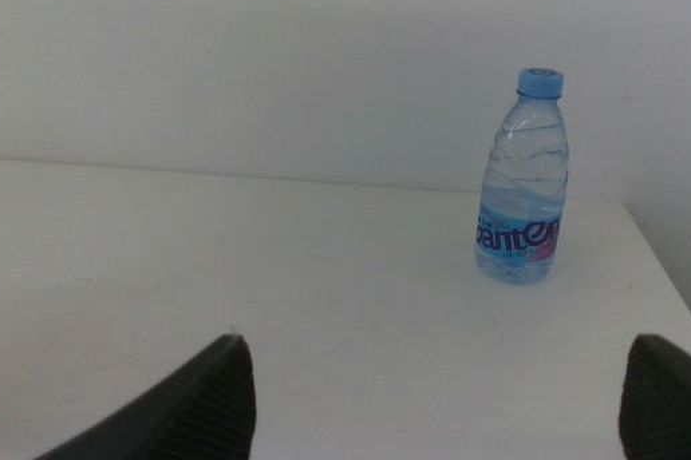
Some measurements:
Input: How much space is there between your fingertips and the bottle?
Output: 34.3cm
